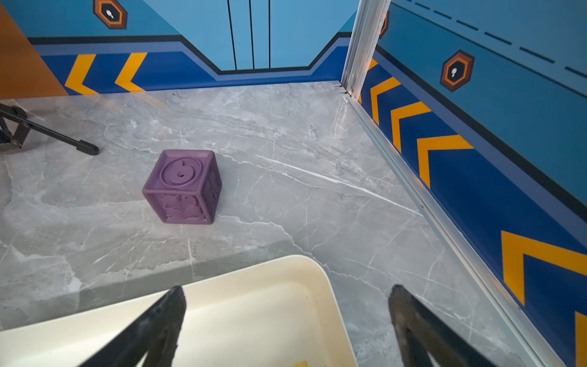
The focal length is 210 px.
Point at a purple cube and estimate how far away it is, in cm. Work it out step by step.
Pixel: (182, 187)
Endpoints: (180, 223), (182, 150)
Size in the image = sqrt((182 - 180)**2 + (223 - 150)**2) = 73 px
Physical size ~ 7.5 cm
Distance = focal length * physical size / size in the image = 210 * 7.5 / 73 = 21.6 cm
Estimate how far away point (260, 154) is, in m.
0.31
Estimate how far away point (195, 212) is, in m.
0.22
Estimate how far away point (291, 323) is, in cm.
17.8
